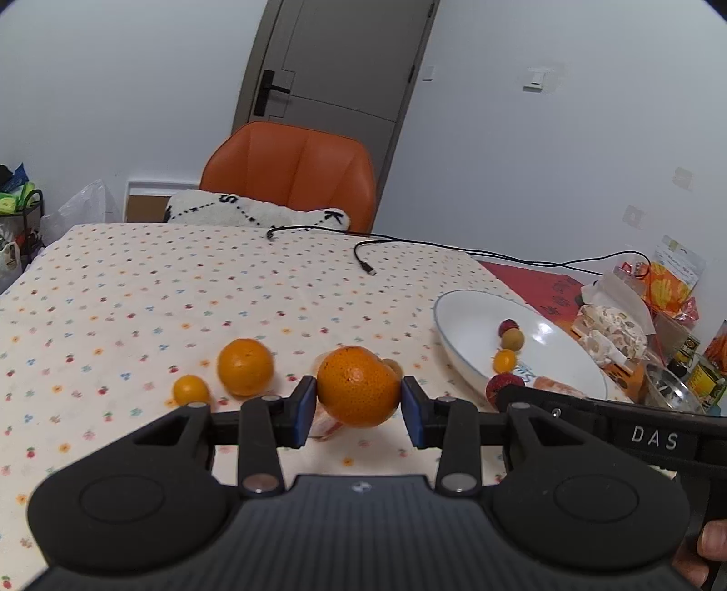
1. nearer the camera? point (503, 49) or point (481, 280)
That's point (481, 280).
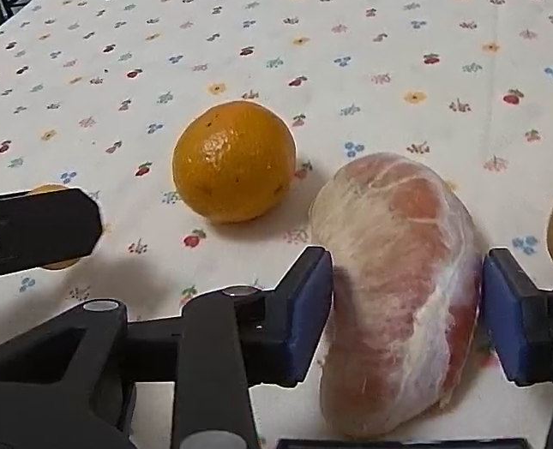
2. nearer the camera? point (308, 124) or point (293, 226)
That's point (293, 226).
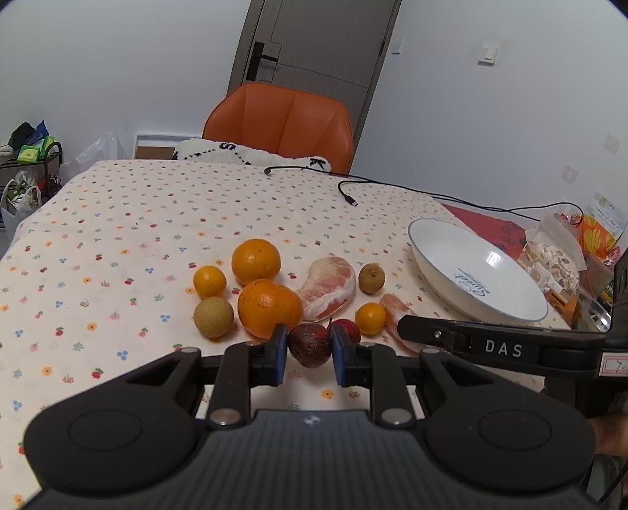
3. nearer the camera? point (285, 11) or point (350, 269)
That's point (350, 269).
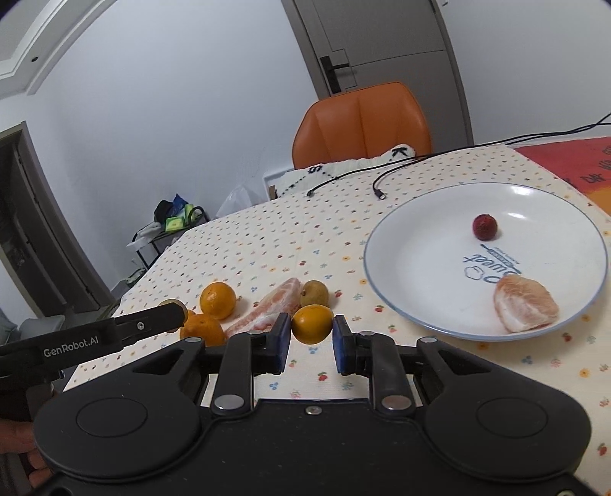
4. nearer the camera? point (88, 158) or point (285, 86)
That's point (285, 86).
